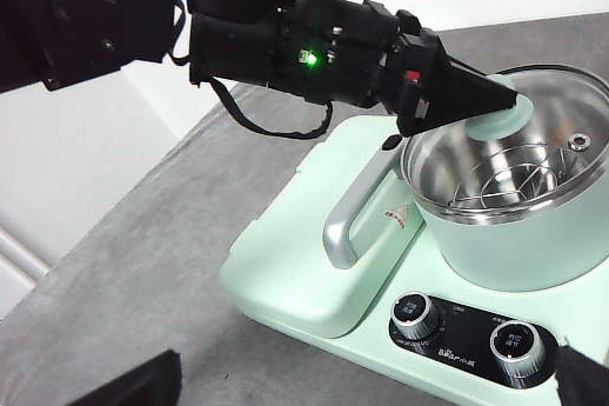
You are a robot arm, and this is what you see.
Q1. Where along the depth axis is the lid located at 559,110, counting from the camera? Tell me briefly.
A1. I'd estimate 39.3 centimeters.

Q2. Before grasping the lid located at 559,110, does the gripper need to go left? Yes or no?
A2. no

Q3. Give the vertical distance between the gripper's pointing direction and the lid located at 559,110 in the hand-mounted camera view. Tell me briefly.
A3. Approximately 1.8 centimeters up.

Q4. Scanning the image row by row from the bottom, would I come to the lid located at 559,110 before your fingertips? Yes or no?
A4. No.

